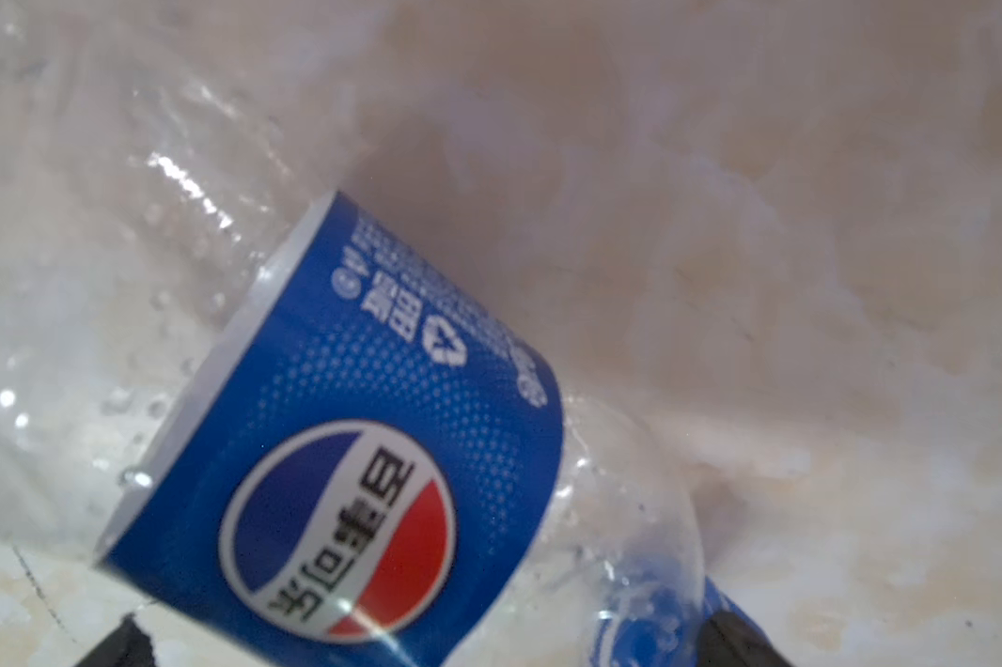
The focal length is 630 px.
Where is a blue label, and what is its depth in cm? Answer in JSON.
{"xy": [333, 527], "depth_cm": 7.2}
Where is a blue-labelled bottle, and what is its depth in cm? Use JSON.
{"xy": [195, 410], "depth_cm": 6.8}
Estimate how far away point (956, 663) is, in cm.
14.4
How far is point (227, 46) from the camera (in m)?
0.115
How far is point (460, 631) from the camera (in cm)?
7.9
